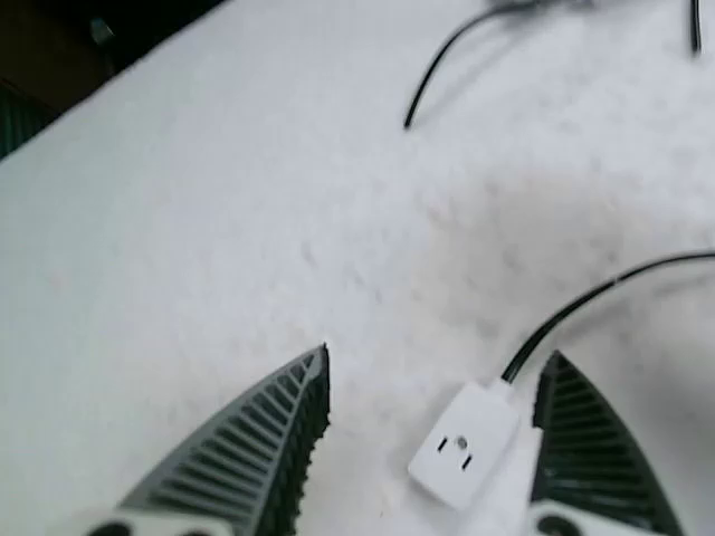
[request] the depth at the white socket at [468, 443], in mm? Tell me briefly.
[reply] The white socket at [468, 443] appears at a camera distance of 204 mm.
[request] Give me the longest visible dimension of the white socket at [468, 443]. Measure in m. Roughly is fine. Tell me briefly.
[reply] The estimated length of the white socket at [468, 443] is 0.05 m.
